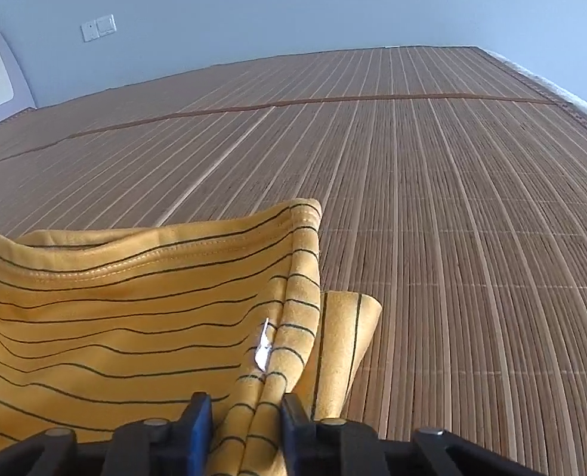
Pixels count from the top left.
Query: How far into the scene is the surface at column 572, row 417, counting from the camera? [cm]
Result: Looks like 16 centimetres.
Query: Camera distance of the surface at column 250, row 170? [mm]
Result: Somewhere near 451 millimetres.
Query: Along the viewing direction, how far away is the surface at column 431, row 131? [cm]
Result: Approximately 50 centimetres.
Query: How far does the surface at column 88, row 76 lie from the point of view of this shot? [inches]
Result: Close to 68 inches.
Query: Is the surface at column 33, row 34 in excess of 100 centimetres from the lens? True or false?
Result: true
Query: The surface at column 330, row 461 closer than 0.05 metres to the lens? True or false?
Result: false
